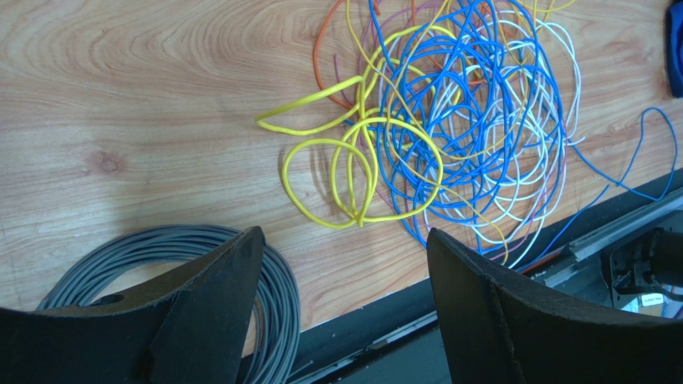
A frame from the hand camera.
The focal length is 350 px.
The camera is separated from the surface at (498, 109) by 270 millimetres.
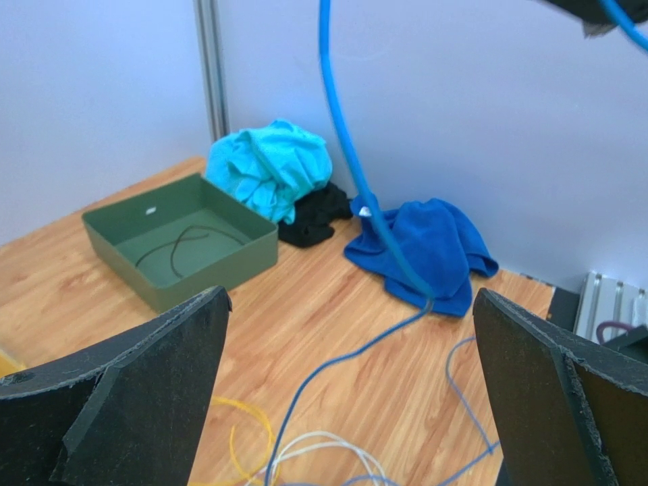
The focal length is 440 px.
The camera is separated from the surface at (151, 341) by 97 millimetres.
